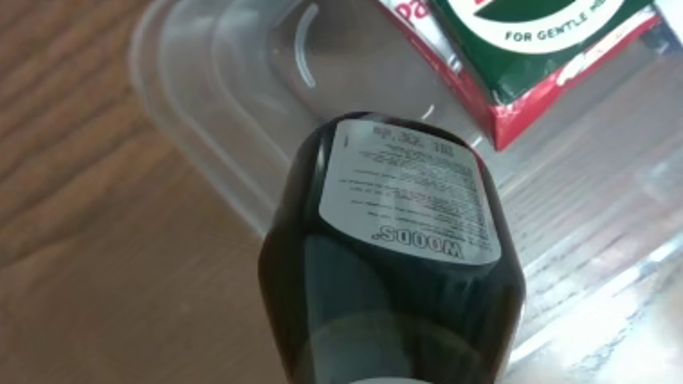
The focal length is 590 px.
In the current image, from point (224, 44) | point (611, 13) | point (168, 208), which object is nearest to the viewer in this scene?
point (611, 13)

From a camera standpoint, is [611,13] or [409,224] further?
[611,13]

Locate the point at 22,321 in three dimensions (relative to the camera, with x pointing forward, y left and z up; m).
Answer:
(0.279, 0.148, -0.061)

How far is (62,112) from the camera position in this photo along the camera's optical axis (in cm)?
25.0

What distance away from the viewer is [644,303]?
0.258 meters

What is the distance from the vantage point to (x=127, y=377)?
0.284m

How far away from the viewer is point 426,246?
0.103m

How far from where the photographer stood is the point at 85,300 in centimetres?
27.4

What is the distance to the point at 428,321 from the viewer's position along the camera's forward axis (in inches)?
3.62

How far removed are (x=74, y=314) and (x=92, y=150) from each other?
79mm

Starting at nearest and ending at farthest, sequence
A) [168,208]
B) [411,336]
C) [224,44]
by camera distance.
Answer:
[411,336]
[224,44]
[168,208]

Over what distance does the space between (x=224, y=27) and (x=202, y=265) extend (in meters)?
0.103

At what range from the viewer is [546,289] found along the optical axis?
0.848ft

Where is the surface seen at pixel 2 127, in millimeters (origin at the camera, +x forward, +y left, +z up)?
(253, 141, 27)

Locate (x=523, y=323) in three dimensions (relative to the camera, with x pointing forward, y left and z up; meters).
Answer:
(0.264, -0.084, -0.061)

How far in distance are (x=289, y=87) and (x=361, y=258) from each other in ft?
0.504

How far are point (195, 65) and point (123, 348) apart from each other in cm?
13.8

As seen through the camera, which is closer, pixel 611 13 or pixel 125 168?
pixel 611 13

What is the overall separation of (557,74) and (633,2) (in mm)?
27

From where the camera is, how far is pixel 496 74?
0.546ft

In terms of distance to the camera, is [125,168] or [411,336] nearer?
[411,336]

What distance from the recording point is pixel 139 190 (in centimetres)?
25.8

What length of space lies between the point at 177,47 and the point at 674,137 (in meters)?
0.208
